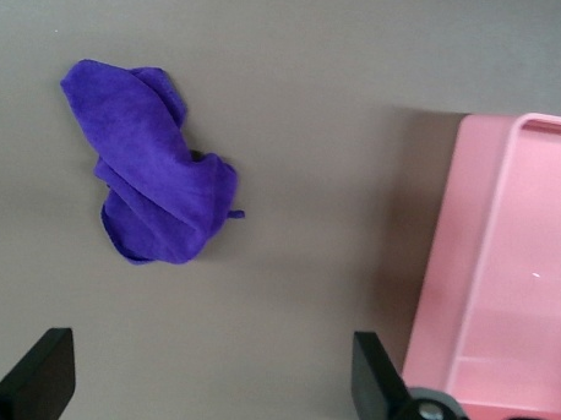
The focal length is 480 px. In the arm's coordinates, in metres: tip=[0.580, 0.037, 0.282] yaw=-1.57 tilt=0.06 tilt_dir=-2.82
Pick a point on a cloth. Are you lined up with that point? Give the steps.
Cloth: pixel (168, 202)
Where the gripper would land: (228, 182)
Offset right in the picture ~ -0.048 m
Offset up in the picture ~ -0.006 m
Picture right, in the arm's axes = (cos(yaw), sin(yaw)) = (cos(-1.57), sin(-1.57)) = (0.001, -1.000)
Picture up, in the arm's axes = (-sin(yaw), cos(yaw)) = (1.000, 0.001)
Move = offset right * picture right + offset up * picture up = -0.048 * (0.001, -1.000) + (-0.006) * (1.000, 0.001) = (-0.006, 0.048) m
New position = tip + move = (0.580, 0.037) + (-0.006, 0.048) = (0.574, 0.085) m
Length of the move = sqrt((-0.006)**2 + 0.048**2) = 0.048 m
Lined up (within 0.02 m)? 0.048 >= 0.02, so no
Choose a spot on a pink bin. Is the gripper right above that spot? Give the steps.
Pink bin: pixel (524, 331)
Where the gripper would land: (228, 182)
Offset right in the picture ~ 0.301 m
Offset up in the picture ~ -0.167 m
Picture right, in the arm's axes = (cos(yaw), sin(yaw)) = (cos(-1.57), sin(-1.57)) = (0.001, -1.000)
Picture up, in the arm's axes = (-sin(yaw), cos(yaw)) = (1.000, 0.001)
Move = offset right * picture right + offset up * picture up = 0.301 * (0.001, -1.000) + (-0.167) * (1.000, 0.001) = (-0.167, -0.301) m
New position = tip + move = (0.580, 0.037) + (-0.167, -0.301) = (0.413, -0.264) m
Length of the move = sqrt((-0.167)**2 + (-0.301)**2) = 0.344 m
Lined up (within 0.02 m)? 0.344 >= 0.02, so no
